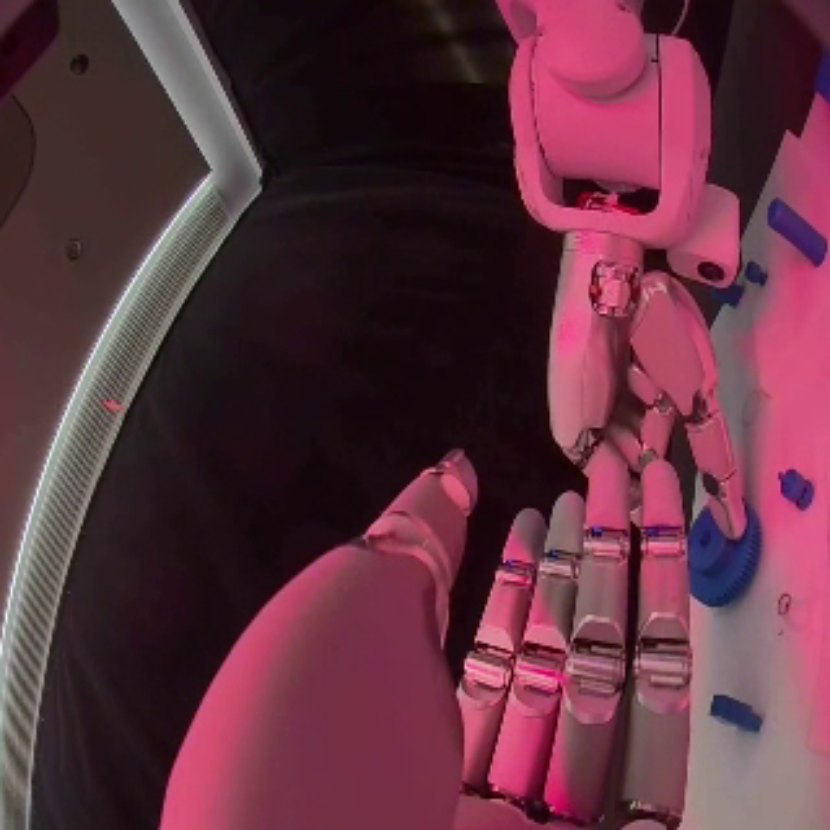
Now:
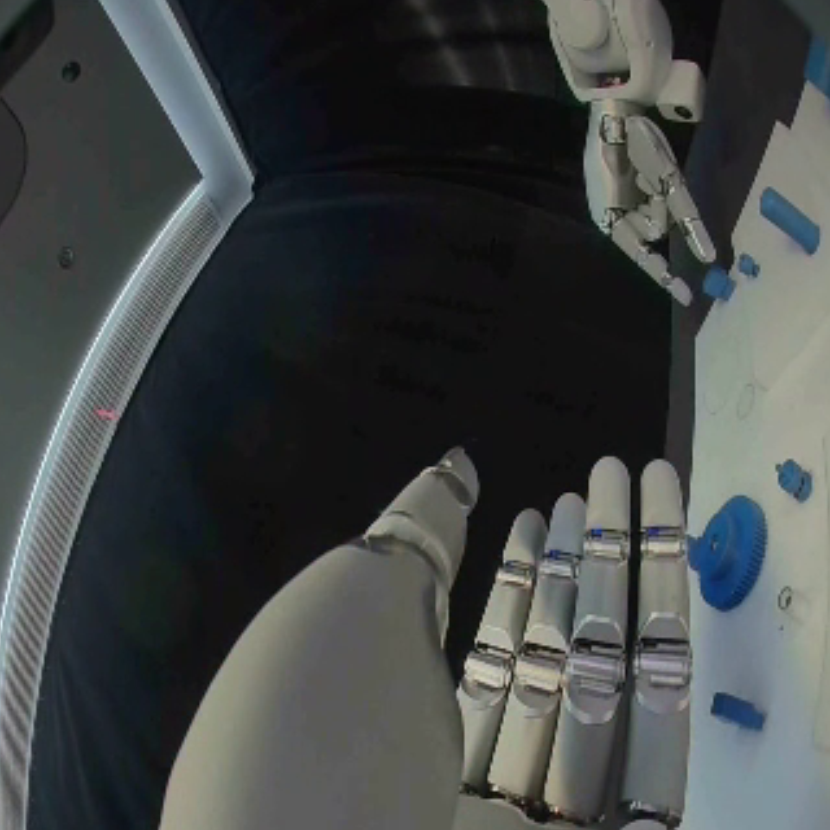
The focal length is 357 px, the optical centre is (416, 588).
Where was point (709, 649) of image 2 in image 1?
[708, 651]
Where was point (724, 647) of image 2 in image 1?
[723, 649]
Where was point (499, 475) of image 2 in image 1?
[504, 473]
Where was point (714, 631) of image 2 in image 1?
[713, 632]
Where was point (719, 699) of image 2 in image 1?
[718, 700]
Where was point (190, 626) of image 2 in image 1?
[196, 617]
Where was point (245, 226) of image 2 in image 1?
[253, 219]
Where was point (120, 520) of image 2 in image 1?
[127, 511]
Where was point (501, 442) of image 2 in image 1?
[507, 440]
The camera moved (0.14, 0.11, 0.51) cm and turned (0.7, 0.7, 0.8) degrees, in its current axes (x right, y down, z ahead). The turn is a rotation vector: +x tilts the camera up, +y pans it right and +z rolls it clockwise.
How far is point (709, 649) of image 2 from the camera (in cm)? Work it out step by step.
Match in image 1: (708, 651)
Lens distortion: too large to triangulate
Depth by eye ≈ 18.8 cm
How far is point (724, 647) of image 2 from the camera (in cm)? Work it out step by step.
Match in image 1: (723, 649)
Lens distortion: too large to triangulate
Depth by eye ≈ 17.0 cm
